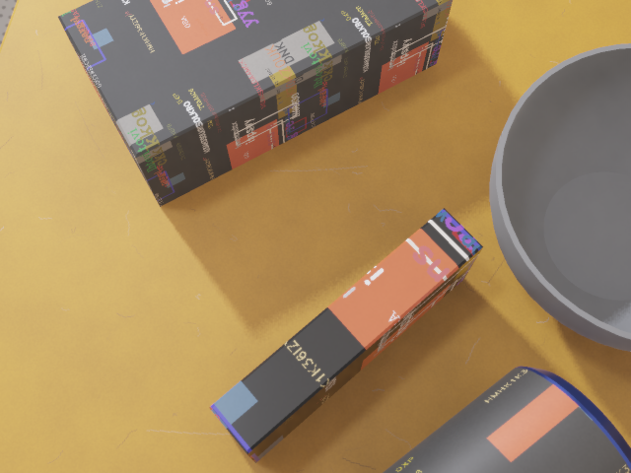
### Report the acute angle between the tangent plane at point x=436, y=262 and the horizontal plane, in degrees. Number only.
0

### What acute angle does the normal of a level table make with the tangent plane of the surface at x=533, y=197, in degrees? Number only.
55

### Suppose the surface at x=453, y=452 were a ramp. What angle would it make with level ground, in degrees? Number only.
46

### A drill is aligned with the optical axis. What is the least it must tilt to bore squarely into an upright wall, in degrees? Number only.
70

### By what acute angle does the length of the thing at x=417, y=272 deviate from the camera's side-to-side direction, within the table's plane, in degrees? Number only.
41

